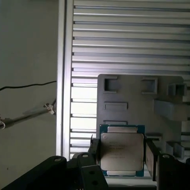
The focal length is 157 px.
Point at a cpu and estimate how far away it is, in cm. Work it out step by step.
Pixel: (122, 152)
Edges: (121, 175), (122, 125)
Span in pixels = sqrt((122 - 121)**2 + (175 - 125)**2) = 50 px
Real span ~ 5.0 cm
Distance = focal length * real span / span in pixels = 157 * 5.0 / 50 = 15.7 cm
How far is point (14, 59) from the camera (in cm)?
125.5
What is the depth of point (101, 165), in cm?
15.7
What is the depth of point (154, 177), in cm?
12.0
